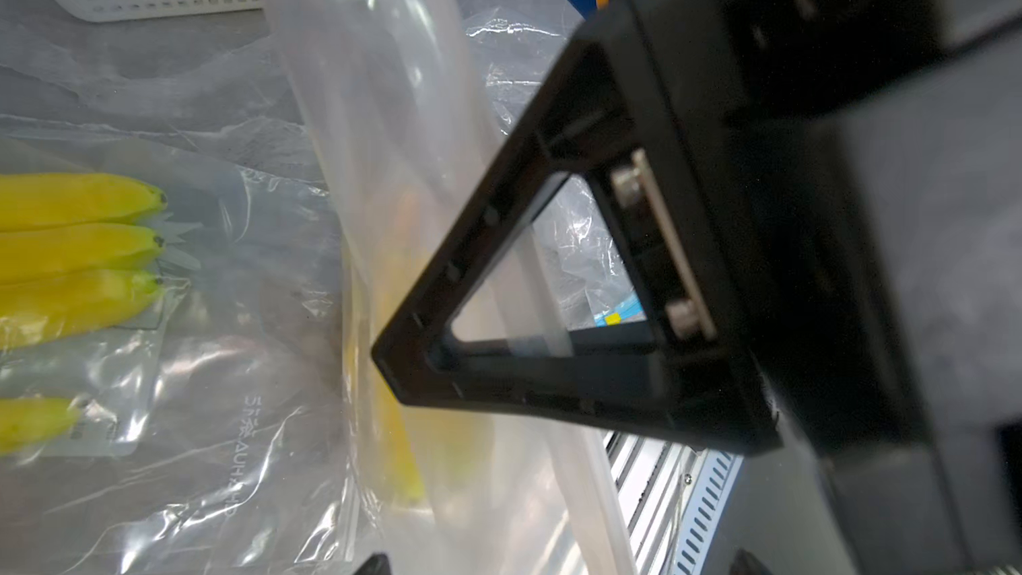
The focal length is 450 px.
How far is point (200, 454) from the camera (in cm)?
30.0
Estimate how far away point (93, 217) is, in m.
0.280
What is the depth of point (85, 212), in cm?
27.9
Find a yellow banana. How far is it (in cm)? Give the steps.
Pixel: (54, 299)
Endpoints: (41, 279), (48, 340)
Apparent size = sqrt((48 - 41)^2 + (340 - 279)^2) = 61 px
Actual size: about 3.4 cm
Distance = focal length * actual size / apparent size = 450 * 3.4 / 61 = 25.1 cm
